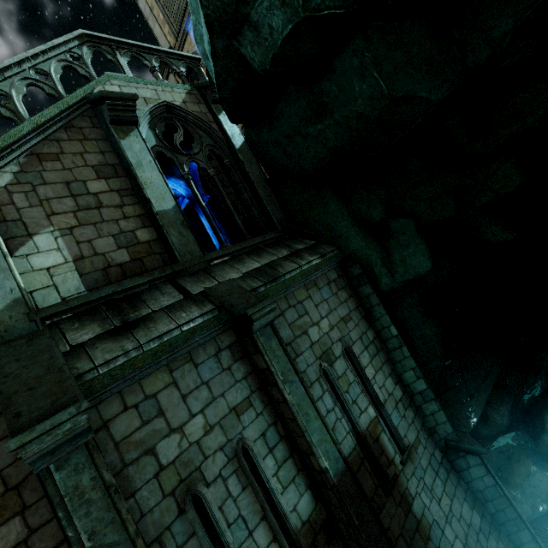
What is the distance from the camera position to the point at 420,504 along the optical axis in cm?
644

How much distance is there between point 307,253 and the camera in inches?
290

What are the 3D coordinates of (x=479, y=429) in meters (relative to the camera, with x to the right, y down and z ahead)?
(9.64, 7.31, 12.88)

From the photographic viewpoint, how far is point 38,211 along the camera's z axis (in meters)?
5.14

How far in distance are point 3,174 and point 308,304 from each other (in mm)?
6594

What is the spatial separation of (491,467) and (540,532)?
2.40 m

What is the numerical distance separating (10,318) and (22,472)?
219cm

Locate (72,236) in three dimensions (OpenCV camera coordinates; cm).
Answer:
(-390, -72, 530)

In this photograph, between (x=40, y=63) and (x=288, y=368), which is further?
(x=40, y=63)

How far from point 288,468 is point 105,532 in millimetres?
2973

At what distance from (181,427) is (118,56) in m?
9.18

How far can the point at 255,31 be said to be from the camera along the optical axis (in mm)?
4203

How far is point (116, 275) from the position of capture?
18.0 feet

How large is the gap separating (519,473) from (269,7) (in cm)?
1819

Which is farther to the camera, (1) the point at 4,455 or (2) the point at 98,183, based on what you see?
(2) the point at 98,183

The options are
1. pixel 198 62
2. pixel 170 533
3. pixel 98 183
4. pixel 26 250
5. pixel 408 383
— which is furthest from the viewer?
pixel 198 62

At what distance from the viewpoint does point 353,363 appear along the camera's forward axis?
7012 millimetres

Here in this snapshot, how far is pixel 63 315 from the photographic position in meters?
4.48

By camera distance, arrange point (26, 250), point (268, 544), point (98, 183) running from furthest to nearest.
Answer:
point (98, 183), point (26, 250), point (268, 544)

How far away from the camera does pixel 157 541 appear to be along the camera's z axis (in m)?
3.66

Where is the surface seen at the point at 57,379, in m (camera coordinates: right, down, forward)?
(-2.79, 1.37, 3.54)

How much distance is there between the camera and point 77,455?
313cm

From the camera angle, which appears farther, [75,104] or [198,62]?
[198,62]
